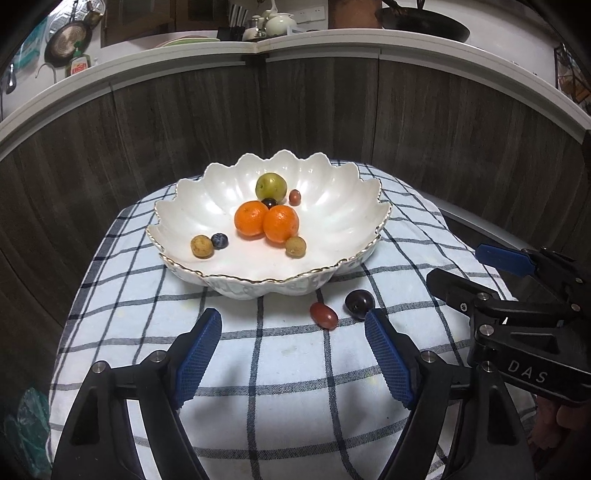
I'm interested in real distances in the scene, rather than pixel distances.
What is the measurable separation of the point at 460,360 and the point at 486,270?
14.6 centimetres

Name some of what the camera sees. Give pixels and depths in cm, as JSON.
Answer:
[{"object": "green fruit", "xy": [270, 185], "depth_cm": 31.6}, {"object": "red grape tomato", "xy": [323, 315], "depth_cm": 19.1}, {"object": "dark plum", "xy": [359, 302], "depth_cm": 19.1}, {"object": "white scalloped bowl", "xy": [192, 206], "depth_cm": 30.4}, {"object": "blue-and-white checked cloth", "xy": [295, 369], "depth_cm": 16.7}]

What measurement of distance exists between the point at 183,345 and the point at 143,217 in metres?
0.368

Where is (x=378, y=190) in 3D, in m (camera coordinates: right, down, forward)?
(0.106, -0.074, 0.257)

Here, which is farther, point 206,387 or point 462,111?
point 462,111

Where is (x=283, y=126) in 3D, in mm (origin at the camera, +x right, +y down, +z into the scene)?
(-27, -386, 627)

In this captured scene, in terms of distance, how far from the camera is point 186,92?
16.60 inches

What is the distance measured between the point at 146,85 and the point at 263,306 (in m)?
0.539

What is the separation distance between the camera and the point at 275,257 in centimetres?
26.0

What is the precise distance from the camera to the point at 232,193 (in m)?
0.348

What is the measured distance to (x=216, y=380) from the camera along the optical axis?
158mm

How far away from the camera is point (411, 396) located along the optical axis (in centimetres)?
5.9

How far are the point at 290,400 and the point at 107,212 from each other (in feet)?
1.768

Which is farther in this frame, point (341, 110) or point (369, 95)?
point (341, 110)

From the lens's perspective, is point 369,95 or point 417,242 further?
point 369,95

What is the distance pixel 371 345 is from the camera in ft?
0.344

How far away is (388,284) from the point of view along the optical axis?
0.747 ft

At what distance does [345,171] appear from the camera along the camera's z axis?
31.6 cm
